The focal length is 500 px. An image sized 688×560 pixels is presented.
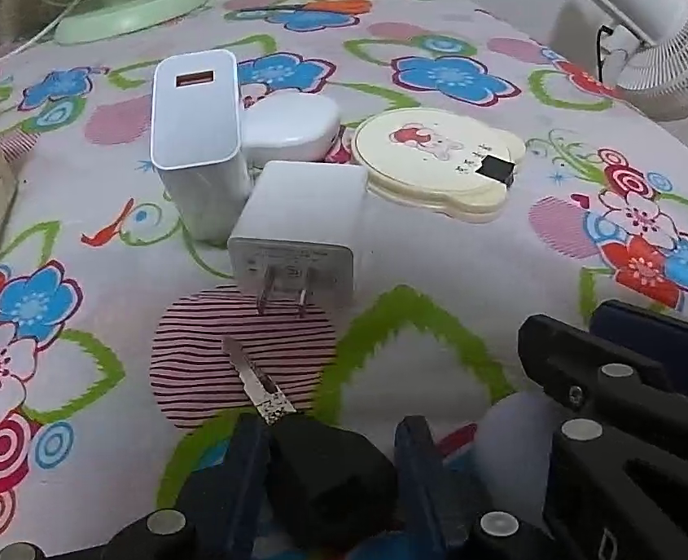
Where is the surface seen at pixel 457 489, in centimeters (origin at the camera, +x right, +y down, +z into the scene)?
(2.2, 4.0, 8.8)

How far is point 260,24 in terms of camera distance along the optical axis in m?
0.39

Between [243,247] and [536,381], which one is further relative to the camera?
[243,247]

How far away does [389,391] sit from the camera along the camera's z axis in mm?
140

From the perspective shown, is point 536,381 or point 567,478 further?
point 536,381

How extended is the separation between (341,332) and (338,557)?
6.9 cm

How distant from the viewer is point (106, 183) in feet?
0.72

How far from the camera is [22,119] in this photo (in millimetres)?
286

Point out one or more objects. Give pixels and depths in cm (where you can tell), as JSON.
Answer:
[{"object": "white fan", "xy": [676, 36], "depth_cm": 53.1}, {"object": "small white plug charger", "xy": [301, 240], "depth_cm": 14.9}, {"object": "white oval case", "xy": [293, 127], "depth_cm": 21.3}, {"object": "cream bear-shaped mirror", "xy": [436, 162]}, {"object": "flowered tablecloth", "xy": [452, 301], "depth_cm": 16.4}, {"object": "tall white charger", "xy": [197, 138], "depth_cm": 14.1}]

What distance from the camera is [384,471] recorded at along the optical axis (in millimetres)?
113

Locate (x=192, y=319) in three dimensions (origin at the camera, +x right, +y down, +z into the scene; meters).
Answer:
(-0.049, 0.013, 0.158)

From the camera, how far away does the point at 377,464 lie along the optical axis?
0.11 metres

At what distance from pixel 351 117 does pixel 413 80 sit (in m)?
0.07

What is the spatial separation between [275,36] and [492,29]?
18.9cm

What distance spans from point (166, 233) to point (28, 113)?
0.21 metres

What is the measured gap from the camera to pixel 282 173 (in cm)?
17.4

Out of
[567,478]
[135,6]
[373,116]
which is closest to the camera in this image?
[567,478]

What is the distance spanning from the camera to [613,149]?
24.1 cm
